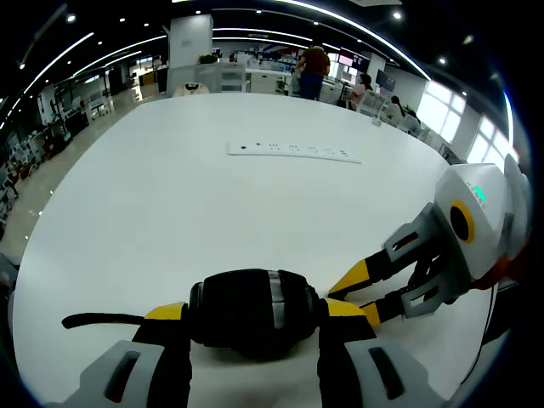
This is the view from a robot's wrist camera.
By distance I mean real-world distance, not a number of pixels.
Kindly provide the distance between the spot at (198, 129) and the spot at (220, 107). about 201 mm
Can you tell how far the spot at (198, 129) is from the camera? about 377 mm
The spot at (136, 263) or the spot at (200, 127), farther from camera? the spot at (200, 127)
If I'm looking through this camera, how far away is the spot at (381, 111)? about 2104 mm
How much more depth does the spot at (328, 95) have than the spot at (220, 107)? about 1975 mm
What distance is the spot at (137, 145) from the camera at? about 321 mm
